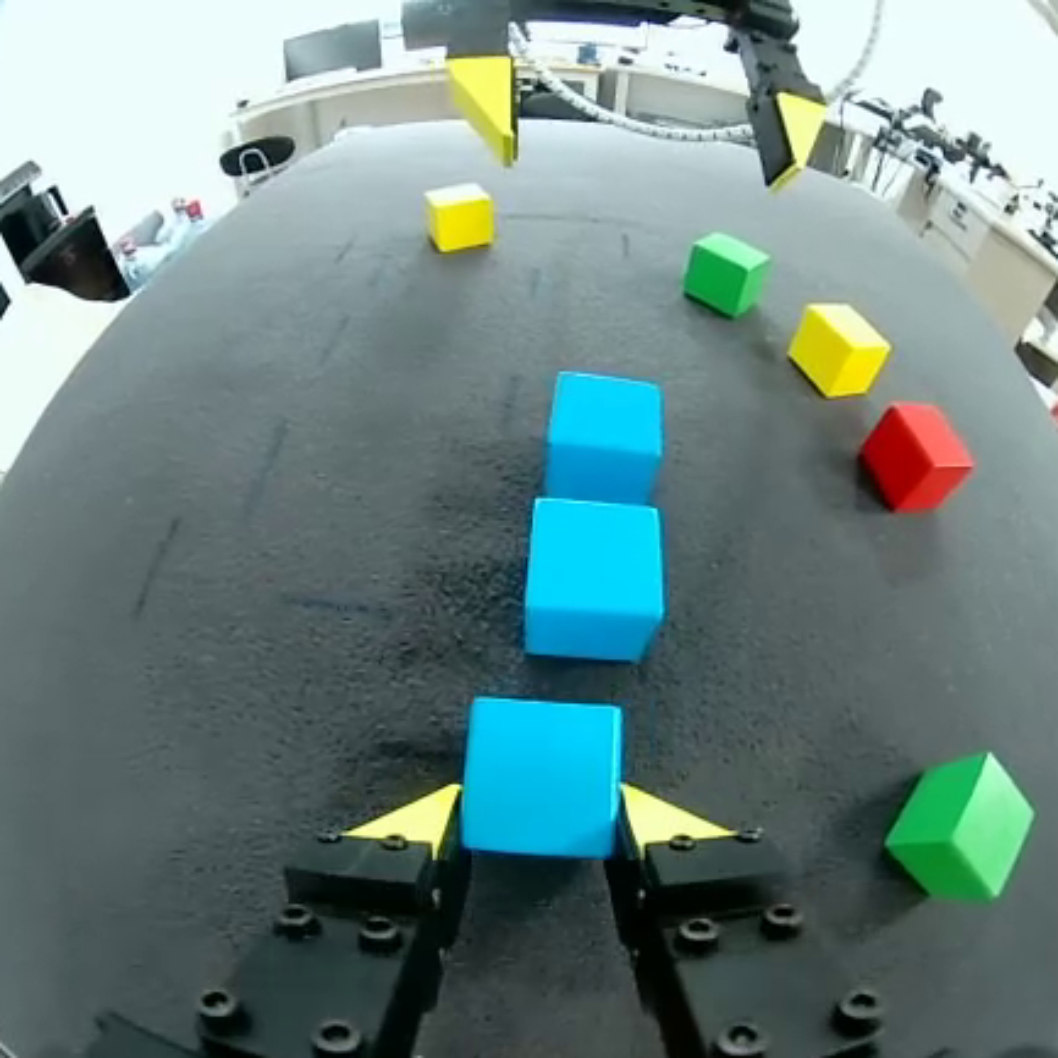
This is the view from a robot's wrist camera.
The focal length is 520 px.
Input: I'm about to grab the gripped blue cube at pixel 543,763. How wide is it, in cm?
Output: 2.9 cm
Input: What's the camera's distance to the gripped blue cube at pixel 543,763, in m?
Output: 0.094 m
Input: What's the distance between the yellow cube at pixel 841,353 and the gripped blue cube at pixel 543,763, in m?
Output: 0.197 m
